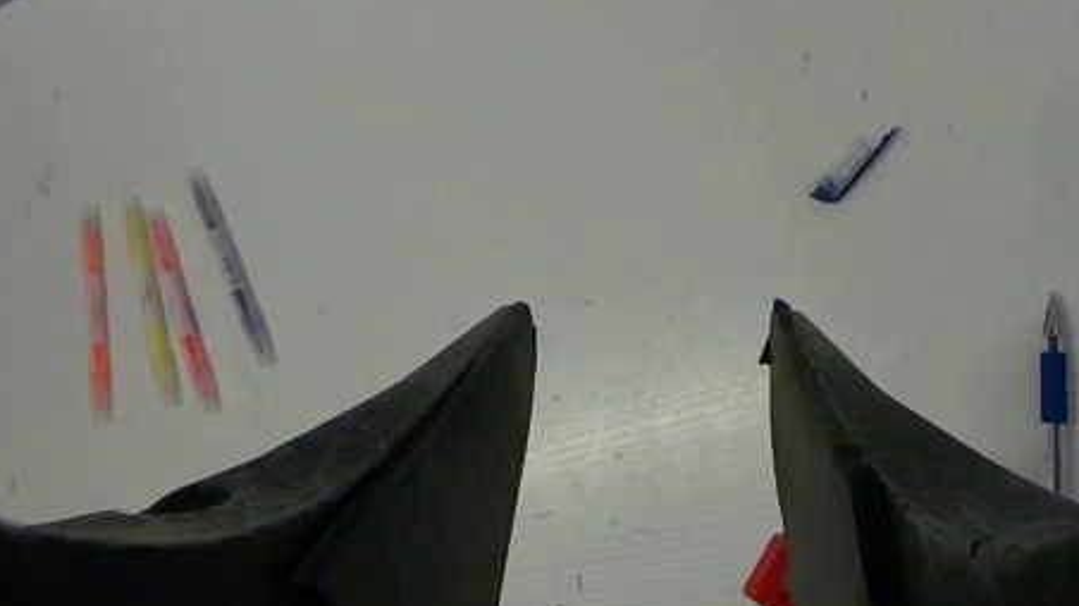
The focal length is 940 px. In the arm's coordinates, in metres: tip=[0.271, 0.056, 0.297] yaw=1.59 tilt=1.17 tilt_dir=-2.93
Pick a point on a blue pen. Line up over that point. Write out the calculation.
Blue pen: pixel (1056, 332)
Where the gripper would land: (947, 415)
Gap right in the image ≈ 0.048 m
Gap up in the image ≈ 0.033 m
Image right, in the arm's axes = (cos(yaw), sin(yaw)) = (cos(1.59), sin(1.59)) = (-0.019, 1.000)
Image up, in the arm's axes = (-sin(yaw), cos(yaw)) = (-1.000, -0.019)
Move = gap right * image right + gap up * image up = 0.048 * (-0.019, 1.000) + 0.033 * (-1.000, -0.019) = (-0.034, 0.047) m
Goal = tip + move = (0.271, 0.056) + (-0.034, 0.047) = (0.237, 0.103) m
Length of the move = sqrt((-0.034)^2 + 0.047^2) = 0.058 m
Already lined up (within 0.02 m)? 0.058 >= 0.02, so no
